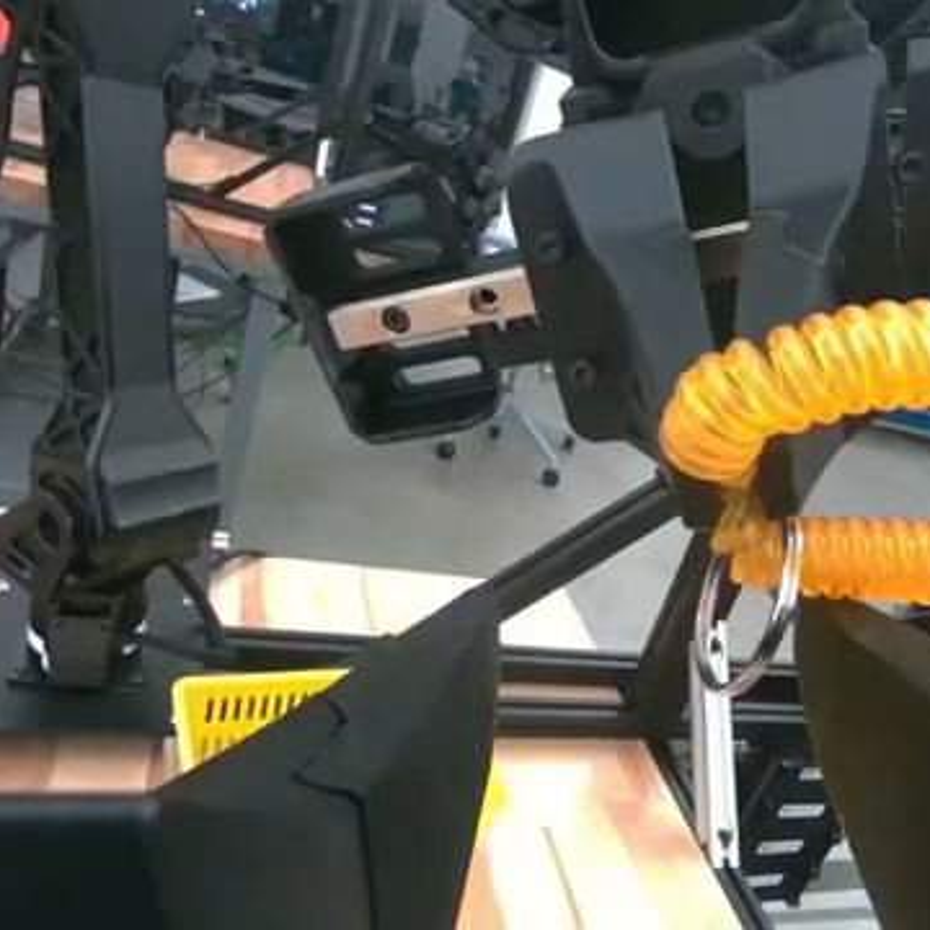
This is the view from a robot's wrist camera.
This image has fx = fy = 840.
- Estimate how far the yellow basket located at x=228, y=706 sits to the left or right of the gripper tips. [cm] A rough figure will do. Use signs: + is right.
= -20
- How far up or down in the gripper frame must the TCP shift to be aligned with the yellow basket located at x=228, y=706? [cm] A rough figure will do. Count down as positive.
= 22
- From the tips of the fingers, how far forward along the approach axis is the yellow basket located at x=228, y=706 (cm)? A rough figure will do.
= 28
